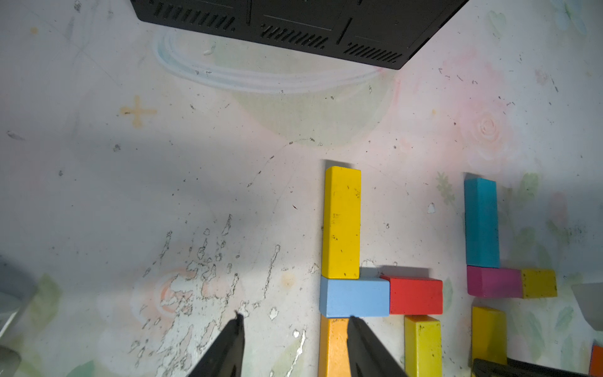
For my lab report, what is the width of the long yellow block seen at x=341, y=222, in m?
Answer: 0.033 m
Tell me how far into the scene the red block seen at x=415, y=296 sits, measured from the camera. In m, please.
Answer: 0.194 m
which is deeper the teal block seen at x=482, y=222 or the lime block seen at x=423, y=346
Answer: the teal block
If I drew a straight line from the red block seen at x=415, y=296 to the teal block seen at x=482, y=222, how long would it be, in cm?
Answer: 11.3 cm
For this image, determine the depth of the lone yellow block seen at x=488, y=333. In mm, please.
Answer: 211 mm
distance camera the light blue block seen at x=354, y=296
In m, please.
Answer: 0.177 m
